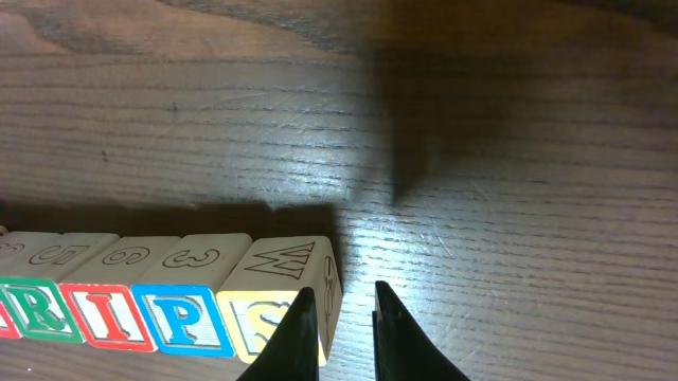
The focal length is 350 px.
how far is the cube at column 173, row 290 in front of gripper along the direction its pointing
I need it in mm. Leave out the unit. 11
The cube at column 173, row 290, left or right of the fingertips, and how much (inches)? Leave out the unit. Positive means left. 2.0
